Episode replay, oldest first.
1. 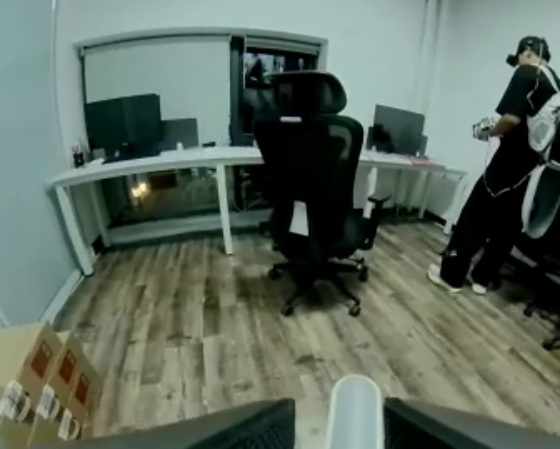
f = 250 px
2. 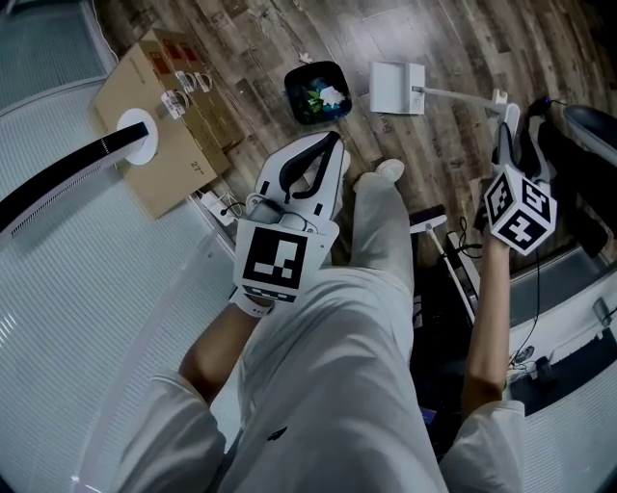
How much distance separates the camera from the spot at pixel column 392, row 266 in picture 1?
182.0 cm.
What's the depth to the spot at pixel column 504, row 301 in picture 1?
131.4 cm.
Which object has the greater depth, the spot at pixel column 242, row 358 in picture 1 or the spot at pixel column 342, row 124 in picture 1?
The spot at pixel column 242, row 358 in picture 1.
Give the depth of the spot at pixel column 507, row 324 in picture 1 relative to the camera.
110.0 cm.
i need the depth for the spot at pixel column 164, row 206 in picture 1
297.5 cm.
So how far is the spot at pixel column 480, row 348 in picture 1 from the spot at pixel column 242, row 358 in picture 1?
126.9 cm.
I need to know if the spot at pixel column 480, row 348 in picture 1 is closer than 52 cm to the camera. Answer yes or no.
No.
